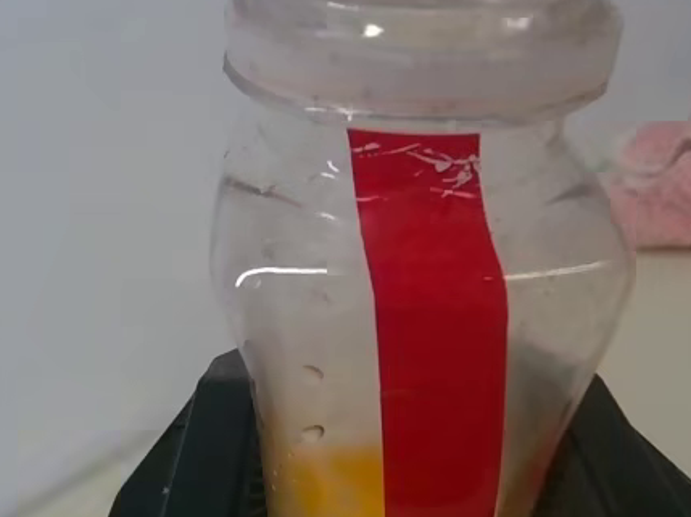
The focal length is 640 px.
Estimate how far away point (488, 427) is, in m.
0.063
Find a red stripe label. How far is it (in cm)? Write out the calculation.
Position in the image: (464, 342)
Edge pixels: (383, 409), (503, 404)
Size in the image = √((503 − 383)² + (409 − 404)²) = 120 px
Real size ≈ 1.2 cm
Distance = focal length × real size / size in the image = 640 × 1.2 / 120 = 6.4 cm
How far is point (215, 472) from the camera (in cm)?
6.5
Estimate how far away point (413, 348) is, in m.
0.062
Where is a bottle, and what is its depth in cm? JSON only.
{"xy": [435, 393], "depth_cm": 6.2}
